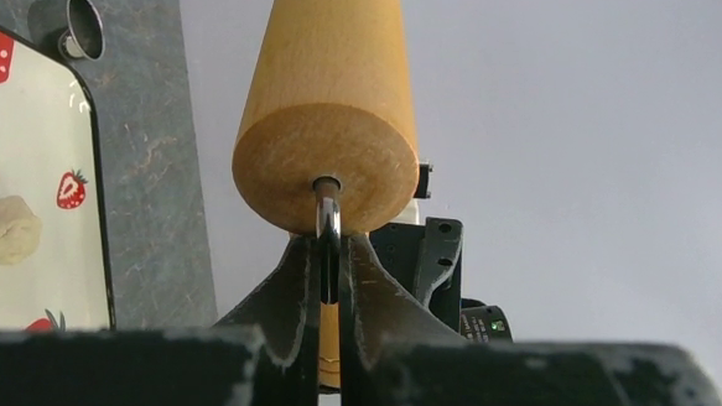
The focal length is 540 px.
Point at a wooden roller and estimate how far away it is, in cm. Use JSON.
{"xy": [328, 112], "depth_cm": 11.8}
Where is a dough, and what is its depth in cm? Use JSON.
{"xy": [4, 232], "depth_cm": 32.5}
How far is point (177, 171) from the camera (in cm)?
72.1
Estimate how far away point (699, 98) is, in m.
0.802
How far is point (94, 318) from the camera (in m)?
0.453
